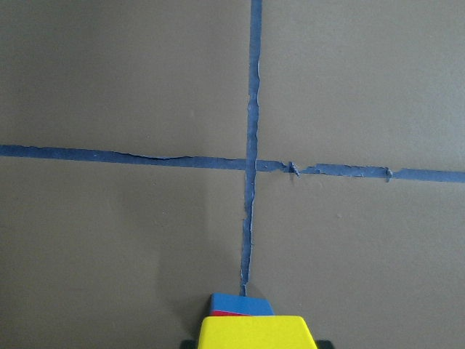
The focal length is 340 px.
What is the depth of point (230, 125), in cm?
29.8
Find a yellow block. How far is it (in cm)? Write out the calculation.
Position in the image: (221, 332)
Edge pixels: (200, 332), (309, 332)
Apparent size = 309 − 200 = 109 px
True size ≈ 4.9 cm
Depth = focal length × true size / apparent size = 340 × 4.9 / 109 = 15.3 cm
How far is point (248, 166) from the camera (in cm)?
29.8
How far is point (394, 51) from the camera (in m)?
0.31
